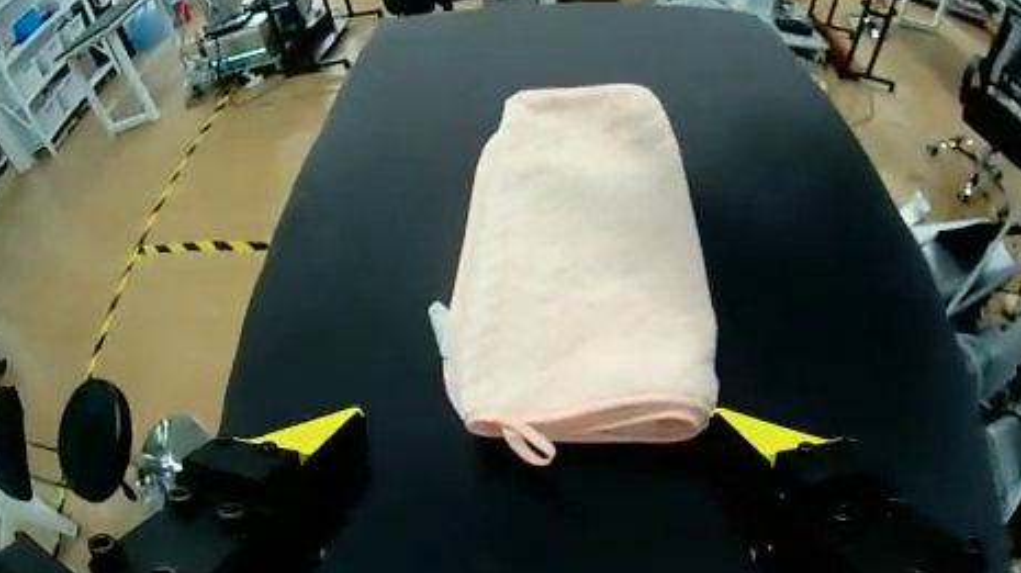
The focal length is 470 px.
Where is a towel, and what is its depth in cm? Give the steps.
Location: (580, 255)
Endpoints: (453, 291), (702, 249)
Apparent size = √((702 - 453)² + (291 - 249)²) = 253 px
Real size ≈ 19.4 cm
Depth = focal length × real size / apparent size = 470 × 19.4 / 253 = 36.0 cm
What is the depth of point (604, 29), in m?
0.634
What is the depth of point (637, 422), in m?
0.269
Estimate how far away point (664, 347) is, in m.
0.283
